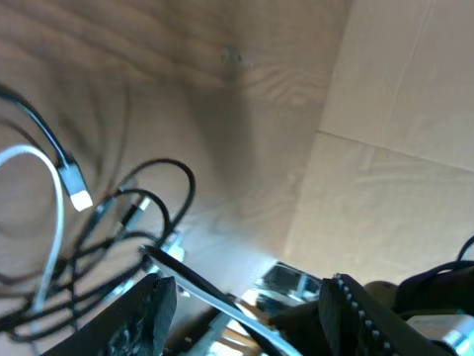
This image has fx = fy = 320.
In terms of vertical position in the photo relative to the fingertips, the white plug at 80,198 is further up.
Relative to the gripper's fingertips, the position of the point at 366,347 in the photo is lower.
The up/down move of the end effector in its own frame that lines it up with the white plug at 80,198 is 5 centimeters down.
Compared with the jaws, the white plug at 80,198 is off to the left.
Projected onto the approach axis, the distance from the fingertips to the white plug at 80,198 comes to 15 centimeters.
